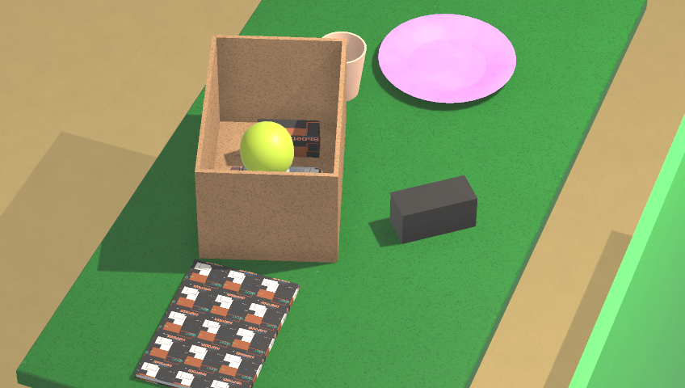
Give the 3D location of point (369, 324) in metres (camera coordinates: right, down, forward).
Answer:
(0.038, 0.183, 3.228)

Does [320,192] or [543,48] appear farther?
[543,48]

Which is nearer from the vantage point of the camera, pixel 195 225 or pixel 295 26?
pixel 195 225

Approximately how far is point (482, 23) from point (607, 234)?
101.6cm

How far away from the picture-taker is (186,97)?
16.008 ft

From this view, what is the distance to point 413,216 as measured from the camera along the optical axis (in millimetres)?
3313

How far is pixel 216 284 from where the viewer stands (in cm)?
327.0

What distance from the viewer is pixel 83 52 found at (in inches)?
196.20

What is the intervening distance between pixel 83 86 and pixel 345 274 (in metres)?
1.731

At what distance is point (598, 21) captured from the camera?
3717 mm

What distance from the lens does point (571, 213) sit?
4.628 metres

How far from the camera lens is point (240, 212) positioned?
3.255m

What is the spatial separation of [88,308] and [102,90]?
5.569 feet

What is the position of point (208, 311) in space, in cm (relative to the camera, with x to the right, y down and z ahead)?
(-18.9, 16.5, 323.1)

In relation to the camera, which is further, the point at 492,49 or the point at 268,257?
the point at 492,49

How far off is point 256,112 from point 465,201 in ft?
1.268

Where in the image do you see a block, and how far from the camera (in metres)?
[433, 209], 3.318 metres

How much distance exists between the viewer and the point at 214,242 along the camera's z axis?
3.299 meters
